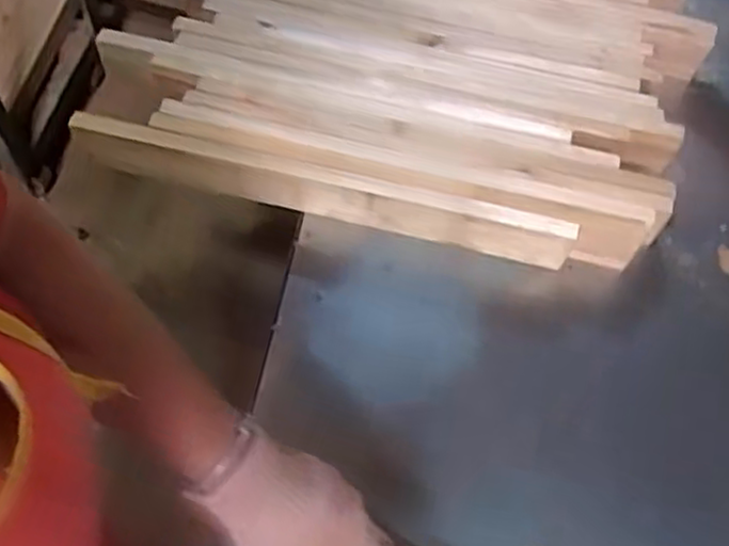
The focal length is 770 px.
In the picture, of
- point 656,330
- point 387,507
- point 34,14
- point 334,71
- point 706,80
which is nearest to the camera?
point 387,507

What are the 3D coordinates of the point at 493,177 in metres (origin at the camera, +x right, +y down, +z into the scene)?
(0.127, -0.094, 0.758)

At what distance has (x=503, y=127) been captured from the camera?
79.6 centimetres

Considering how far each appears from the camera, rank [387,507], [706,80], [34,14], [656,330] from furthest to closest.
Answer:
[34,14] > [706,80] > [656,330] > [387,507]

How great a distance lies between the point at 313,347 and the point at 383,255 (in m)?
0.137

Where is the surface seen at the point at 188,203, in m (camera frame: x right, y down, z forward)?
(-0.381, -0.151, 1.663)

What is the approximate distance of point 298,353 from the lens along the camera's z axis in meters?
0.712

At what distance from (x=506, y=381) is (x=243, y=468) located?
0.295 m

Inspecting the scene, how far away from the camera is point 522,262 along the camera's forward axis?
777 millimetres

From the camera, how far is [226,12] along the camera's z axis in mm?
862

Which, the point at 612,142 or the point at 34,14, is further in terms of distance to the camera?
the point at 34,14

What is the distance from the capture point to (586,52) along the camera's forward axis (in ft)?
2.805

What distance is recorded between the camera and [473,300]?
758mm

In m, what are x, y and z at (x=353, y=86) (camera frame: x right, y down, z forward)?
(-0.011, -0.197, 0.814)

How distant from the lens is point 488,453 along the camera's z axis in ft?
2.205

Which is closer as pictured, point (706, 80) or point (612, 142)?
point (612, 142)

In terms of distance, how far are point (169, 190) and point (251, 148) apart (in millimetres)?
943

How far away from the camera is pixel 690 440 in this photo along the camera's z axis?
684 mm

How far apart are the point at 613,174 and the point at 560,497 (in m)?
0.320

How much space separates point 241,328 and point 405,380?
1.027m

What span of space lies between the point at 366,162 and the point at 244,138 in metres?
0.125

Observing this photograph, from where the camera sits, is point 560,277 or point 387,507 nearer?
point 387,507

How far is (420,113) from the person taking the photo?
79.9cm
